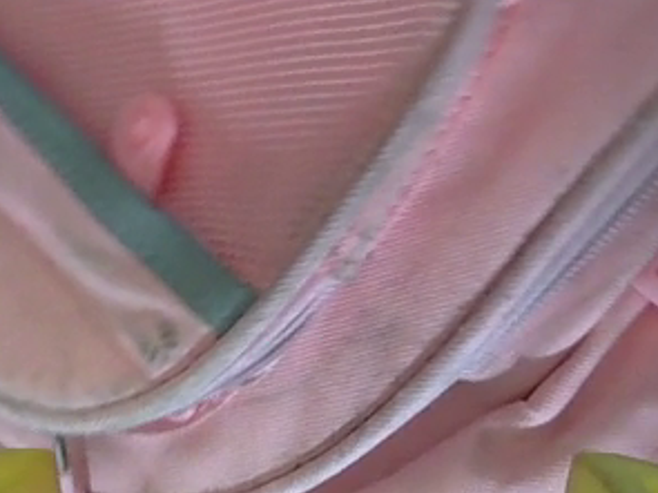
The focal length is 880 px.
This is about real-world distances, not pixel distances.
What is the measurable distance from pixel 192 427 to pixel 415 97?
8.7cm

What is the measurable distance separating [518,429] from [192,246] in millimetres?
75

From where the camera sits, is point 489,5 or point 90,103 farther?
point 90,103

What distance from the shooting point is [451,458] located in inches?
7.23

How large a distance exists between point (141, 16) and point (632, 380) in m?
0.122

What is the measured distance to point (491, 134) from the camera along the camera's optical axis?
0.535 ft

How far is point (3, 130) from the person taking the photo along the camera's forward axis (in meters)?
0.183

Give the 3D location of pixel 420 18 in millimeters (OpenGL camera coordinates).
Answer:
(15, 39, -147)

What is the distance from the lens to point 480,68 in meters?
0.162

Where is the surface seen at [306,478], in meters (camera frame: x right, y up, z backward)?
(-0.005, -0.046, -0.178)

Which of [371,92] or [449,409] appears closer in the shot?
[371,92]

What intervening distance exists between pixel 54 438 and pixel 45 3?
93 millimetres

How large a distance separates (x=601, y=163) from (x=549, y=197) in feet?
0.035

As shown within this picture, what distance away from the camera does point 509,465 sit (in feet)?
0.587

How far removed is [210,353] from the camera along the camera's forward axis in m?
0.157

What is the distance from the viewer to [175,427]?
190 millimetres

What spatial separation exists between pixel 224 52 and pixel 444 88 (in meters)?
0.046

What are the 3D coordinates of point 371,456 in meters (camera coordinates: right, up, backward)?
(0.009, -0.045, -0.192)

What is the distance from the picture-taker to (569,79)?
0.157m

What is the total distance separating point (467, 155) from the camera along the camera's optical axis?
165 millimetres
